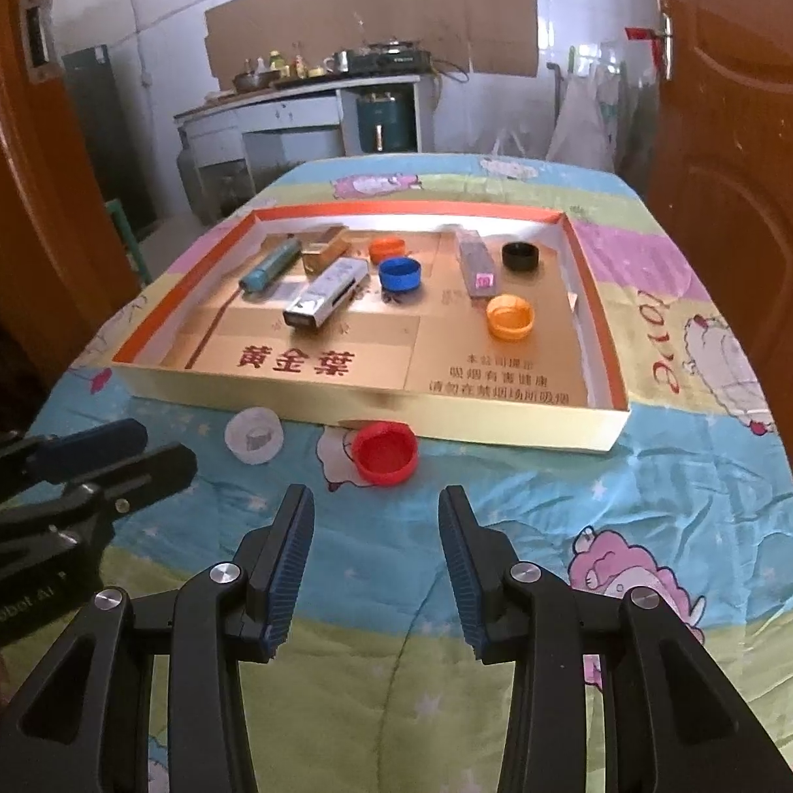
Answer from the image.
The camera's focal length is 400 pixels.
**Question:** If someone who confuses left with right were asked to point at the object on the right here, which would they point at, the white cap at (254,434) or the red cap at (385,449)?
**Answer:** the white cap

**Question:** If the red cap at (385,449) is towed to the left on screen, is it being pulled toward the white cap at (254,434)?
**Answer:** yes

